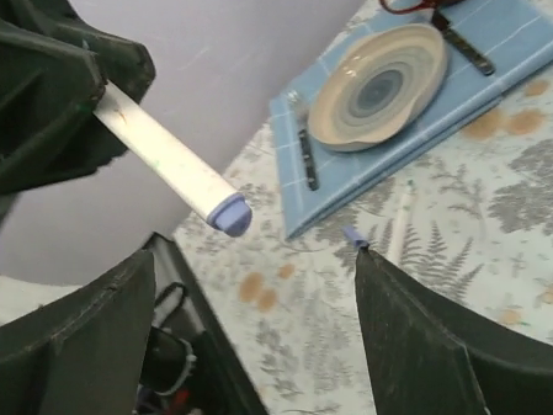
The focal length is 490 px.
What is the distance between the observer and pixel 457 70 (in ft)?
1.713

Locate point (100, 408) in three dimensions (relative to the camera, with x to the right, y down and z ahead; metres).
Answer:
(-0.036, 0.041, 0.097)

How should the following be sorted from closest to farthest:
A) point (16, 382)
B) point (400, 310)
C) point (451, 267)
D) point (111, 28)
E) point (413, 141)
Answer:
point (16, 382), point (400, 310), point (451, 267), point (413, 141), point (111, 28)

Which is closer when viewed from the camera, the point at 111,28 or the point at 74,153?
the point at 74,153

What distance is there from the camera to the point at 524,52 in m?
0.469

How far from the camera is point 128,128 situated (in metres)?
0.160

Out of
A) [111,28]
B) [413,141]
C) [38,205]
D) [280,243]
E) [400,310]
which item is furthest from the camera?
[38,205]

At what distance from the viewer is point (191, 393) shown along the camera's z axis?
1.741ft

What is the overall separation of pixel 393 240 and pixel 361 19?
451 mm

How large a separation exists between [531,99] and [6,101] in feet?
1.393

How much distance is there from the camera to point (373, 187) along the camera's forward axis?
51.7 cm

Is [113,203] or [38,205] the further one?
[113,203]

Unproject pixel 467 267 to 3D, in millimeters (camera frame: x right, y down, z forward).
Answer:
(152, 48, 390)

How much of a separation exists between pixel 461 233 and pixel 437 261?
0.031 metres

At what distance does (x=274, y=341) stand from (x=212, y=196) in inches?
14.58

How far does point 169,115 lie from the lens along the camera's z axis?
75.5 centimetres

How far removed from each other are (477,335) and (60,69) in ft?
0.495

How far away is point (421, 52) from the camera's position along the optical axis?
22.40 inches

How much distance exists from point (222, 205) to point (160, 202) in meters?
0.680

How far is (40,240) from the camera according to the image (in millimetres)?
746

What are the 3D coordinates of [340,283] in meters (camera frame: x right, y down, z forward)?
(0.062, 0.074, 0.474)

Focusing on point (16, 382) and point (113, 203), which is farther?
point (113, 203)

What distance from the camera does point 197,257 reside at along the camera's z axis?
0.688 metres
